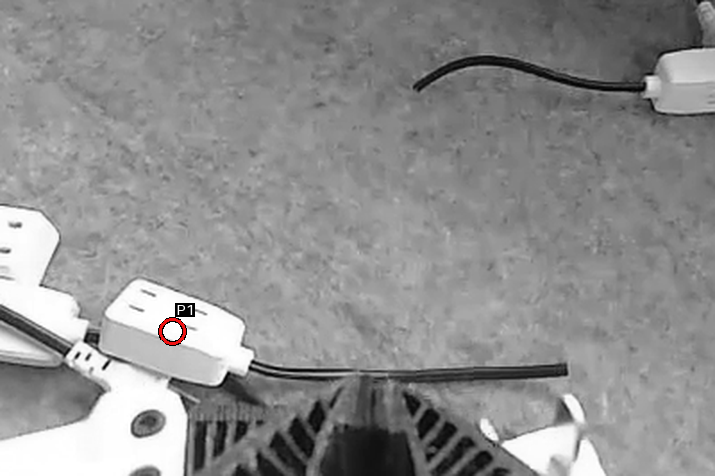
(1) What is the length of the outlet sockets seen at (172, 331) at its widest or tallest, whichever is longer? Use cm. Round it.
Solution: 6 centimeters.
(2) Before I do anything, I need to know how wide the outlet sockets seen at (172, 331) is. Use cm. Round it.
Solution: 3 centimeters.
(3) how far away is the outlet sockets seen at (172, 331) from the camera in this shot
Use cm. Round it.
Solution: 29 centimeters.
